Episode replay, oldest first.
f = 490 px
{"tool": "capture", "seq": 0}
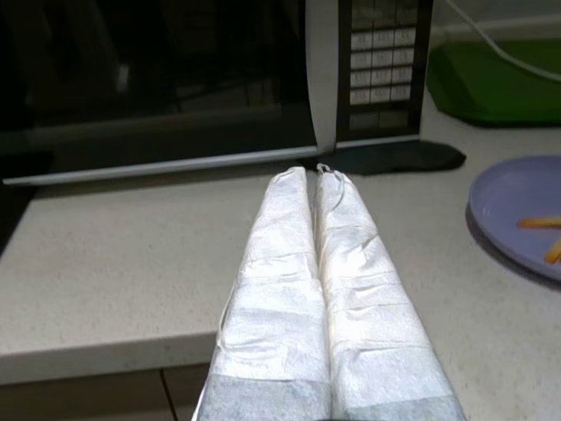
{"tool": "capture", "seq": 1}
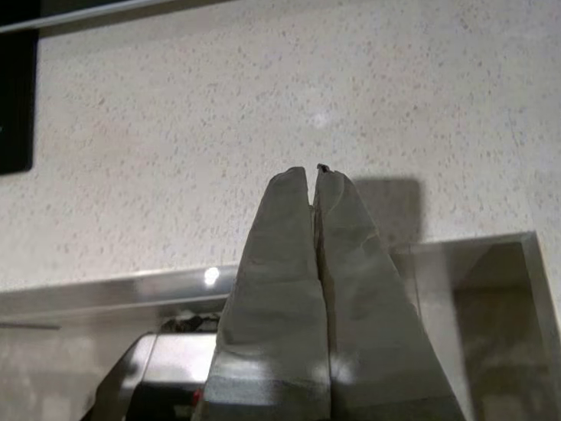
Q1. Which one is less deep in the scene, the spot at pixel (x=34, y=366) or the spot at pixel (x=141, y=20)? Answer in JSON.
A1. {"result": "spot at pixel (x=141, y=20)"}

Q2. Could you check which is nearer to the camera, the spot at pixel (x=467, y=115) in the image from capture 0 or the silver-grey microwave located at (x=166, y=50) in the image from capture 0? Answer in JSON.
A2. {"result": "silver-grey microwave located at (x=166, y=50) in the image from capture 0"}

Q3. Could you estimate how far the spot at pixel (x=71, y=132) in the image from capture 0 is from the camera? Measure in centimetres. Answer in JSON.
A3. {"result_cm": 52.8}

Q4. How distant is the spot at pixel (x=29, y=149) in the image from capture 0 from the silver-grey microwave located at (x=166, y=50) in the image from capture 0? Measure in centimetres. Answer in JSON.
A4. {"result_cm": 19.4}

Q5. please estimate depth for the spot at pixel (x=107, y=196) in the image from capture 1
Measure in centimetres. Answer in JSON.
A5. {"result_cm": 40.1}

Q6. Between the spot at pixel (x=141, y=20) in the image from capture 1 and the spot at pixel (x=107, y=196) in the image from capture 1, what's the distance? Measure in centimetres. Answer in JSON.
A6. {"result_cm": 16.6}

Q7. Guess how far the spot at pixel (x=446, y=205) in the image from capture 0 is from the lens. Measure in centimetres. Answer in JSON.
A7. {"result_cm": 51.8}

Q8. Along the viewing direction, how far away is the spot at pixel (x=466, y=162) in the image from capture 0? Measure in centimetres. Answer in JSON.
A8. {"result_cm": 58.6}

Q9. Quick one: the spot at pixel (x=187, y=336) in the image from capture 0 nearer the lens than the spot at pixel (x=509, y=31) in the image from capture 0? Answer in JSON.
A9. {"result": true}

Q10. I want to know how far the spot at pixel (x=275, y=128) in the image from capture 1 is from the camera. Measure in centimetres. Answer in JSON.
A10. {"result_cm": 39.3}

